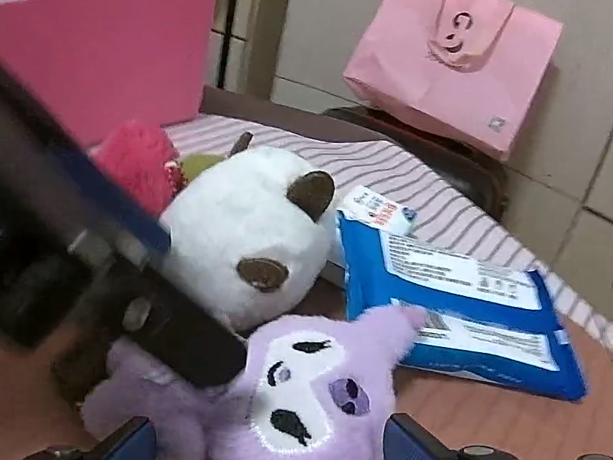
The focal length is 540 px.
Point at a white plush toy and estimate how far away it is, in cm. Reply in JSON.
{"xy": [250, 228], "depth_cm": 20.0}
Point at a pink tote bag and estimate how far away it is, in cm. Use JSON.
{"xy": [448, 57], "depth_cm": 80.0}
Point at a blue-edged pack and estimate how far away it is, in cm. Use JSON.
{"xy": [493, 327], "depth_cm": 24.3}
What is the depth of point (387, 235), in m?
0.254
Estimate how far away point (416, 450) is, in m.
0.114
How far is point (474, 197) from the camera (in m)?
0.804
